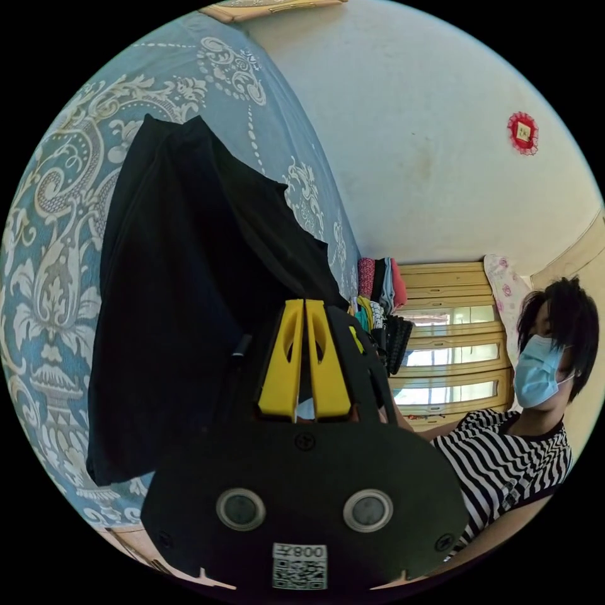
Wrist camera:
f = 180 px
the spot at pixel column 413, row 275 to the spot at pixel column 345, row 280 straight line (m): 1.17
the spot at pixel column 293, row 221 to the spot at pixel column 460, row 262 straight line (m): 1.97
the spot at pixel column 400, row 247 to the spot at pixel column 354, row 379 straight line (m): 1.61
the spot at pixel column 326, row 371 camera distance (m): 0.08
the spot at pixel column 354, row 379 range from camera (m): 0.07
